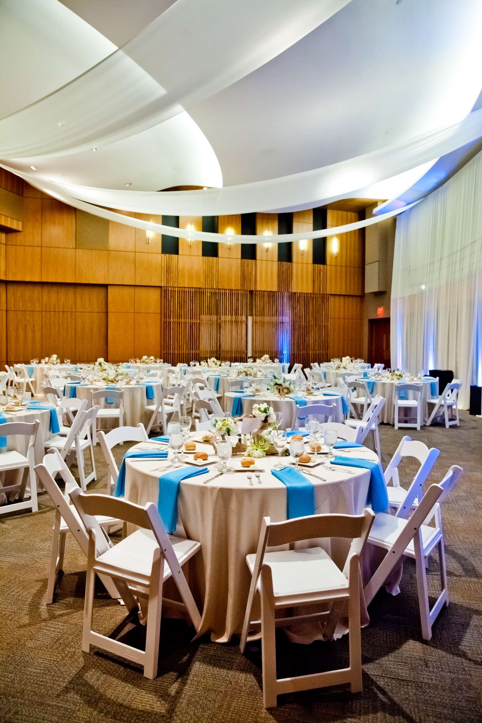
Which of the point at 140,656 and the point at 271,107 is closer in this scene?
the point at 140,656

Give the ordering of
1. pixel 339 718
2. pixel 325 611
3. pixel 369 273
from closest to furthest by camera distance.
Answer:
pixel 339 718 < pixel 325 611 < pixel 369 273

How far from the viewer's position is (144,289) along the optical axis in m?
15.4

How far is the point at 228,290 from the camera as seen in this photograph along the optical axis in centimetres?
1620

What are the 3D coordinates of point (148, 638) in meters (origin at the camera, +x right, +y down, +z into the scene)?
(-0.43, 1.29, 2.06)

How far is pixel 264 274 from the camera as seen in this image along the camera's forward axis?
16469 millimetres

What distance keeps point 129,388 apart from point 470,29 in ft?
24.6

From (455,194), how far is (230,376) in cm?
819

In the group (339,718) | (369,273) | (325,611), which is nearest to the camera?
(339,718)

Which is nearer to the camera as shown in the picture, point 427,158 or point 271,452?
point 271,452

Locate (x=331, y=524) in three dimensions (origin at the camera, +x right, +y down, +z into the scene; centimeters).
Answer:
(38, 69, 185)

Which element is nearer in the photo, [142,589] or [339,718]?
[339,718]

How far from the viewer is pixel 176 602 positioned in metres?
2.40

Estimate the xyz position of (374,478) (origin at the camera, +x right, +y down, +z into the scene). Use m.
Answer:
(0.80, 0.70, 2.64)

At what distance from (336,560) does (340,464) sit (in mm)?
547

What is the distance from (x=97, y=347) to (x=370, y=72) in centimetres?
1166

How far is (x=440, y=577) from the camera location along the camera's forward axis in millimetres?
2875

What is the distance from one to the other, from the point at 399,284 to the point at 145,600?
1516 cm

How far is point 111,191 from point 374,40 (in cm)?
531

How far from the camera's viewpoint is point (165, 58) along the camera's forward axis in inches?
160

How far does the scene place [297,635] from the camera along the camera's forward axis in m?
2.34

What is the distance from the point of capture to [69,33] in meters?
7.01

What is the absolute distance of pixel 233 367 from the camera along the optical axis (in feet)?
37.5
